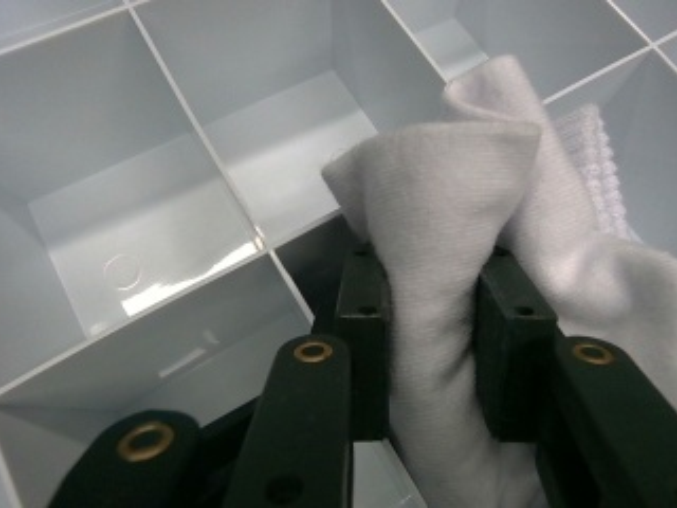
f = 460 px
Where in the image can you see a pale blue divided tray? Return JSON.
Answer: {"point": [134, 200]}
Give me the range from the camera to the white cloth at <434, 267>. (in mm) Return JSON.
Answer: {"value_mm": 94}
If I drew a straight line from the surface at <400, 117> to the surface at <295, 134>, how long would it be? (in mm) Return JSON.
Answer: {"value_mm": 65}
how far apart the surface at <102, 159> and the surface at <534, 418>
(in mm) Return JSON.
Answer: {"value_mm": 251}
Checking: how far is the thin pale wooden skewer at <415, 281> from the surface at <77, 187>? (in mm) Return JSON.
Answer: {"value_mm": null}
